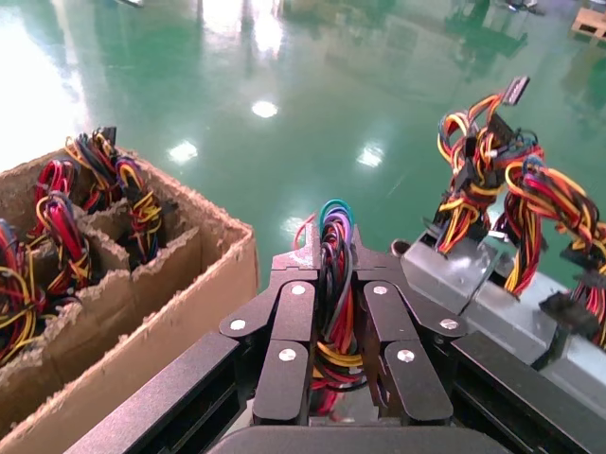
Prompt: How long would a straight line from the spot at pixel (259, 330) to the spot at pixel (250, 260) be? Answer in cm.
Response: 32 cm.

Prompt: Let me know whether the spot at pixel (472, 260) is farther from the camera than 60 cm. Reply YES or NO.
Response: NO.

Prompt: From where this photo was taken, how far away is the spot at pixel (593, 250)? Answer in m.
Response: 0.28 m.

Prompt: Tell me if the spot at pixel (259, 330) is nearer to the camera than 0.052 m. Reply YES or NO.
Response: NO.

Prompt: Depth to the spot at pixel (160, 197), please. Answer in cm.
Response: 47 cm.

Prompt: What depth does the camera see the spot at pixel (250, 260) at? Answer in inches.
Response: 17 in.

